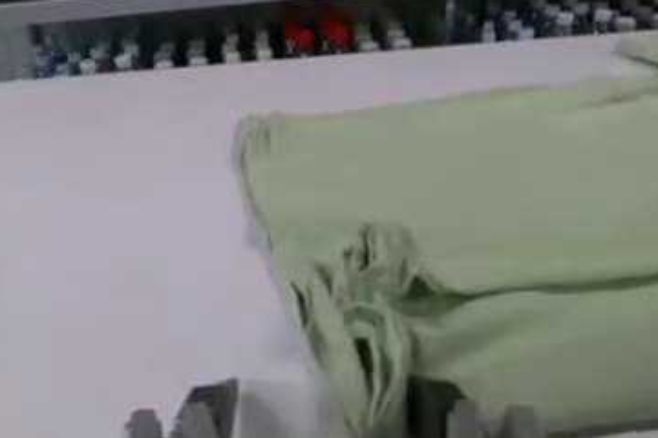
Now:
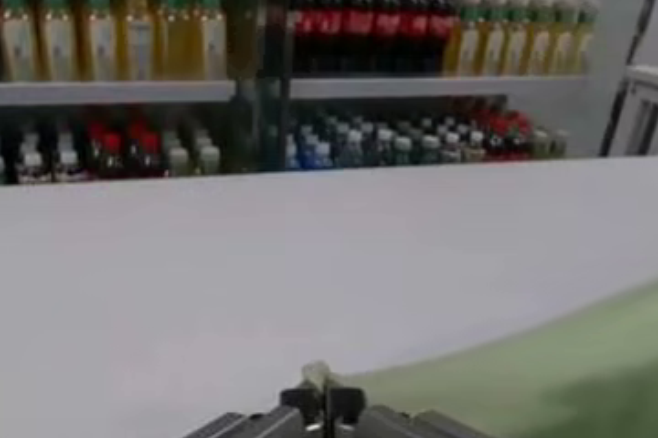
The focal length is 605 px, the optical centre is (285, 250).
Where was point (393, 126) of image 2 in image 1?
[615, 5]
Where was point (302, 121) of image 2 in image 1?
[505, 6]
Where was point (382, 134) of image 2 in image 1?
[600, 14]
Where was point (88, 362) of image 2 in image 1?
[253, 204]
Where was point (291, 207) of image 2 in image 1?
[461, 78]
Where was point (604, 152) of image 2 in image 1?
out of view
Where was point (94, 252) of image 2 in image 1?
[266, 119]
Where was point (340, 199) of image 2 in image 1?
[516, 70]
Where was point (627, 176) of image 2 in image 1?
out of view
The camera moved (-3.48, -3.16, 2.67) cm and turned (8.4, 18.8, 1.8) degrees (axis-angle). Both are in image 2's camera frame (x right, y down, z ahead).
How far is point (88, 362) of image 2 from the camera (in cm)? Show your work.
Same point in image 1: (253, 204)
Lens distortion: small
Corrected for the turn = (253, 204) rotated by (-8.4, -18.8, -1.8) degrees = (42, 298)
Parallax in y = 298 - 362 = -64 px
Pixels from centre = 298 - 250 = 48 px
Depth = (focal length × move down - pixels from centre × move ahead) / parallax = (605 × (-3.16) - 48 × 2.67) / (-64) = (-1911.8 - 128.16) / (-64) = -2039.96 / (-64) = 31.9 cm
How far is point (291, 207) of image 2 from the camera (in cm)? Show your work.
Same point in image 1: (461, 78)
Lens distortion: small
Corrected for the turn = (461, 78) rotated by (-8.4, -18.8, -1.8) degrees = (252, 174)
Parallax in x = 252 - 291 = -39 px
Pixels from centre = 252 - 285 = -33 px
Depth = (focal length × move right - pixels from centre × move ahead) / parallax = (605 × (-3.48) - (-33) × 2.67) / (-39) = (-2105.4 - (-88.11)) / (-39) = -2017.29 / (-39) = 51.7 cm
